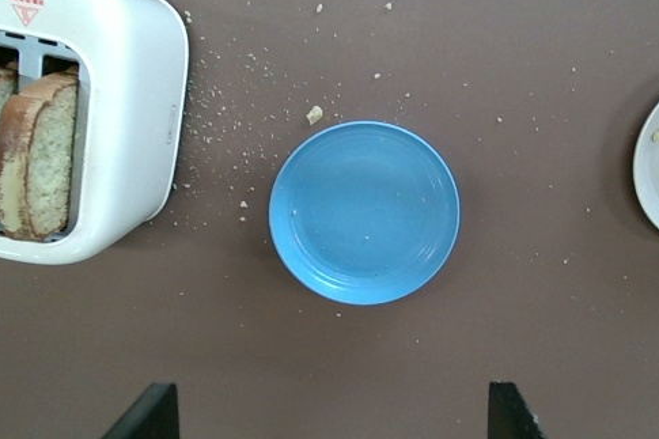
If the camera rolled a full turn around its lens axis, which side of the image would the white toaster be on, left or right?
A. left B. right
A. left

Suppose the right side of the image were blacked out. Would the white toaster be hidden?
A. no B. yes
A. no

